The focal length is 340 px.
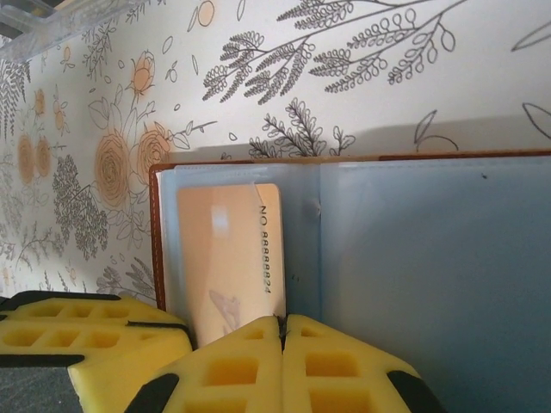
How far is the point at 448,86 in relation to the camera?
0.08 m

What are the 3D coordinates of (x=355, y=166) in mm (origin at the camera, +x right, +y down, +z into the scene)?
(19, -10, 82)

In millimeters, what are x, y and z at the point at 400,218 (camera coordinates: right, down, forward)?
(27, 3, 75)

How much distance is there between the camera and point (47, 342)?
0.11 meters

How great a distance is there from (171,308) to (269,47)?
10.6cm

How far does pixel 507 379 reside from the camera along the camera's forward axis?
68 mm

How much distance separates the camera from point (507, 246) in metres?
0.06

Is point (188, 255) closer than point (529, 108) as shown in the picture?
No

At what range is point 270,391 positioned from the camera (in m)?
0.06

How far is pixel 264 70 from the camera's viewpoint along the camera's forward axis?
109 millimetres

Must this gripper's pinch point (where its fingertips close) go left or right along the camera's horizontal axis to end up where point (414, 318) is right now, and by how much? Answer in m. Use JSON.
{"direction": "right", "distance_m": 0.030}

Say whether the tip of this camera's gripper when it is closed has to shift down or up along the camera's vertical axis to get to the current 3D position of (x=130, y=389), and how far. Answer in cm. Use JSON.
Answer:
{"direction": "down", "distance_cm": 2.3}

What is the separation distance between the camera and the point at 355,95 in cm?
9.0

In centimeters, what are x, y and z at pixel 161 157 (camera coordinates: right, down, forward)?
(-5.2, -2.1, 14.9)

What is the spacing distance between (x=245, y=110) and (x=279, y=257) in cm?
5.4

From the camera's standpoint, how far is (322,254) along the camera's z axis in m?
0.09

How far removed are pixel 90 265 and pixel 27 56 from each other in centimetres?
17.2

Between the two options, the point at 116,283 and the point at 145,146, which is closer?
the point at 145,146

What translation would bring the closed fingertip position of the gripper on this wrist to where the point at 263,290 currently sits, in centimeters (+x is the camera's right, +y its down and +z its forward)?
(-0.5, -1.2, 0.3)

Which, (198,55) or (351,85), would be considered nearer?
(351,85)

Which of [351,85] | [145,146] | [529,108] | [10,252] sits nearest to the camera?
[529,108]

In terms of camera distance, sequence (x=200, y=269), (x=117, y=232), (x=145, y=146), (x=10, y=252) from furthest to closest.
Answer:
(x=10, y=252) → (x=117, y=232) → (x=145, y=146) → (x=200, y=269)

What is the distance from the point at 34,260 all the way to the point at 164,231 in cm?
21.1

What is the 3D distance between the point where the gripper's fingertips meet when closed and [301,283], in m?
0.01

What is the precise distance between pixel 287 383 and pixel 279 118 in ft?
0.25

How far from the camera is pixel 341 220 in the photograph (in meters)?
0.08

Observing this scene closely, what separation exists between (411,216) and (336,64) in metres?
0.05
